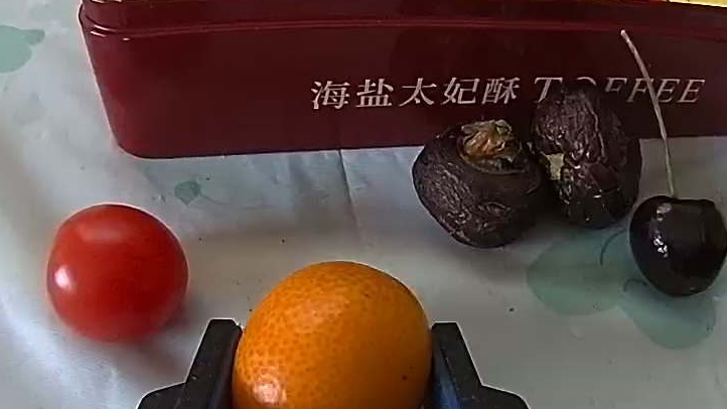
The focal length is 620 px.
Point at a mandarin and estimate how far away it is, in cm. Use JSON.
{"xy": [333, 368], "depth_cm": 9.6}
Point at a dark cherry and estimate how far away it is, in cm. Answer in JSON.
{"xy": [678, 247], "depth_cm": 13.4}
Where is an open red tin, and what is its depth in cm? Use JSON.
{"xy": [429, 0], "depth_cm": 14.0}
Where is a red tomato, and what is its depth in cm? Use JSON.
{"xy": [117, 272], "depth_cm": 12.0}
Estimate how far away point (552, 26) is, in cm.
14.8
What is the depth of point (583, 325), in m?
0.138
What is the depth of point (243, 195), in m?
0.163
